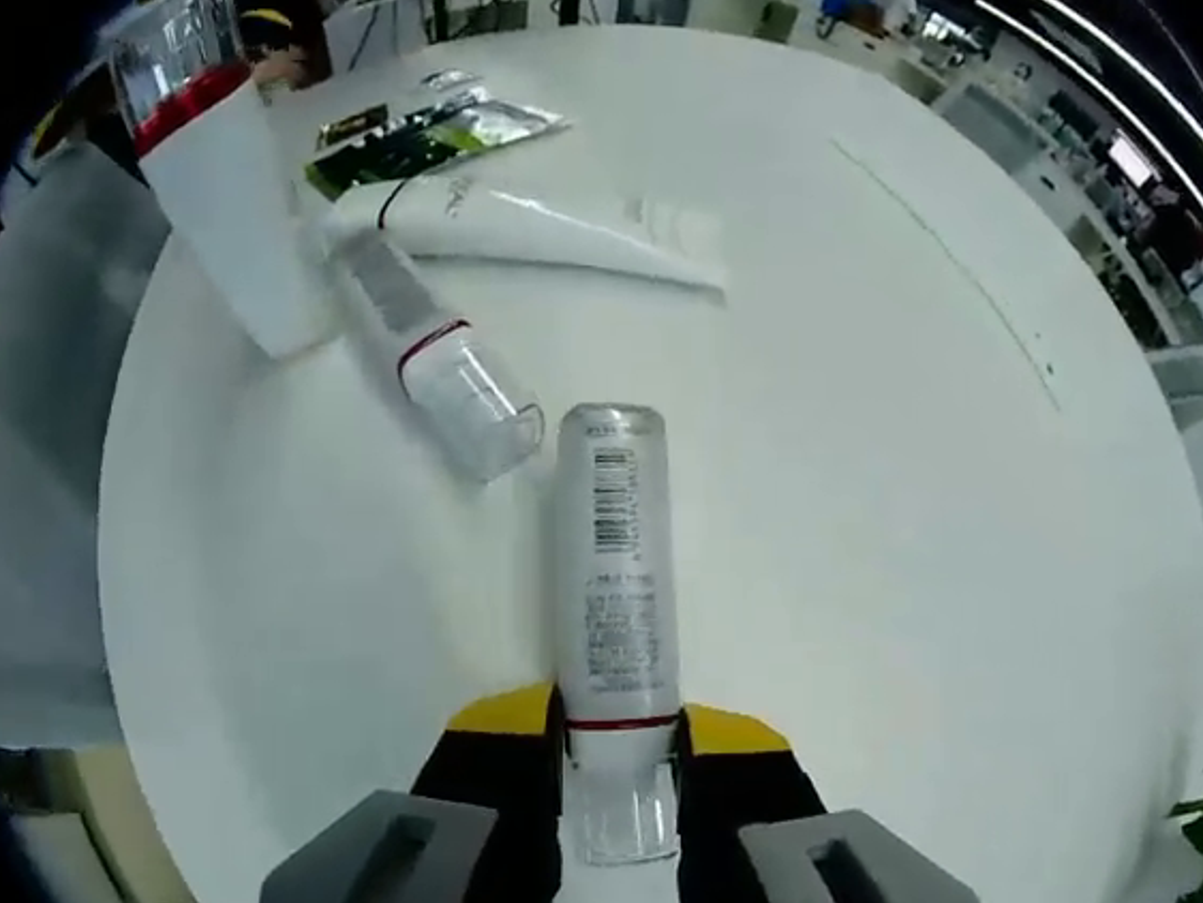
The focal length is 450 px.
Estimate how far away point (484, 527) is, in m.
0.138
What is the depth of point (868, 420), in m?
0.171
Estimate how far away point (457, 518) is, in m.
0.138
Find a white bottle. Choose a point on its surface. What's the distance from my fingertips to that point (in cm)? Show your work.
Where the fingertips would meet: at (662, 677), depth ≈ 12.8 cm
White bottle: at (619, 621), depth ≈ 10.3 cm
Ahead = object depth - fingertip depth = 10.3 - 12.8 = -2.5 cm
Right of the fingertips ≈ -1.3 cm
Down from the fingertips ≈ -2.5 cm
Distance = √(ahead² + right² + down²) = √((-2.5)² + (-1.3)² + (-2.5)²) = 3.8 cm
